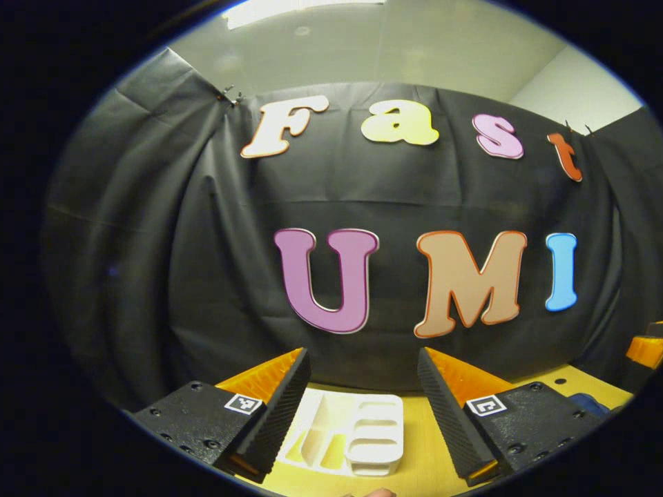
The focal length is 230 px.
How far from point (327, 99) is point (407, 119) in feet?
0.914

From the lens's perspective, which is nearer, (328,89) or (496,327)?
(496,327)

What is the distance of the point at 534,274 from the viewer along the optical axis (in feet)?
1.214

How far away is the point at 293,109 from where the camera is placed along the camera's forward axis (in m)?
0.597

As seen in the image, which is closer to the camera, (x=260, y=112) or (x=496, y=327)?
(x=496, y=327)

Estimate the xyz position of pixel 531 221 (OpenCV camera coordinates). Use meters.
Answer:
(0.498, -0.082, 0.384)

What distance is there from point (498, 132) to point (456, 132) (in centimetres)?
14.8

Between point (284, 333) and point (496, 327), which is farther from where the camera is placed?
point (284, 333)

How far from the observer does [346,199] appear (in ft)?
1.815

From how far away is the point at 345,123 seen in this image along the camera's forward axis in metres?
0.554

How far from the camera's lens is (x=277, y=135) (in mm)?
598

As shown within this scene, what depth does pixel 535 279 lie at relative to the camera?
1.203 ft

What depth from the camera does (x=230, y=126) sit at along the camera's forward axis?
2.040 feet

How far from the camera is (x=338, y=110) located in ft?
1.829

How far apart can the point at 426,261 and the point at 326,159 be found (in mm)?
408

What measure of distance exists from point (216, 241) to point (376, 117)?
2.087 feet

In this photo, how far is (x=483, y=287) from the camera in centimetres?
43.6

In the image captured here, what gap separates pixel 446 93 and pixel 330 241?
687 millimetres

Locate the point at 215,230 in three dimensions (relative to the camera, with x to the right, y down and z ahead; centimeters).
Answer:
(-36.1, -6.1, 61.0)

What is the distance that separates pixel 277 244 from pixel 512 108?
93.5 centimetres

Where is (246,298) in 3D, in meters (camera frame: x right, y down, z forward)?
(-0.264, 0.170, 0.628)
